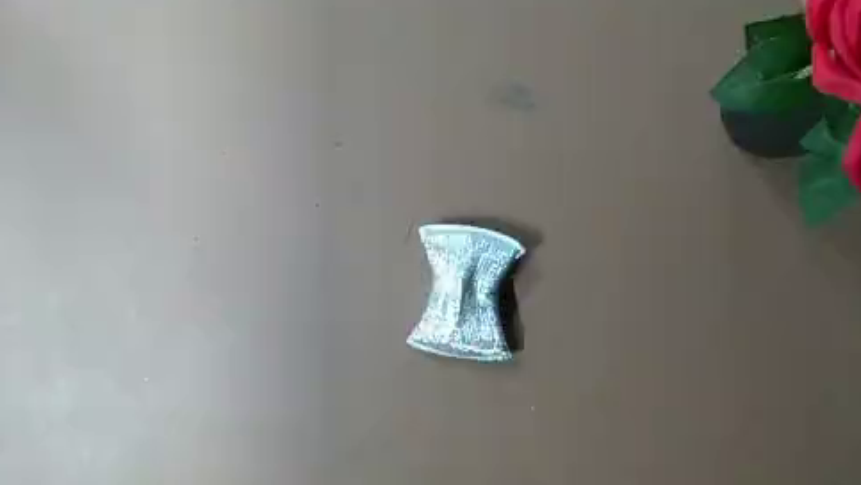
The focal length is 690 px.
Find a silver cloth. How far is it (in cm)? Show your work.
Pixel: (471, 257)
Edge pixels: (456, 357), (474, 227)
Span in pixels = sqrt((474 - 456)^2 + (357 - 227)^2) = 131 px
Actual span: about 11.9 cm
Distance = focal length * actual span / span in pixels = 690 * 11.9 / 131 = 62.7 cm
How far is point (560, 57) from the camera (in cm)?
60.1
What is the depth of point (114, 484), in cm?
66.2
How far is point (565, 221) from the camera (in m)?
0.620
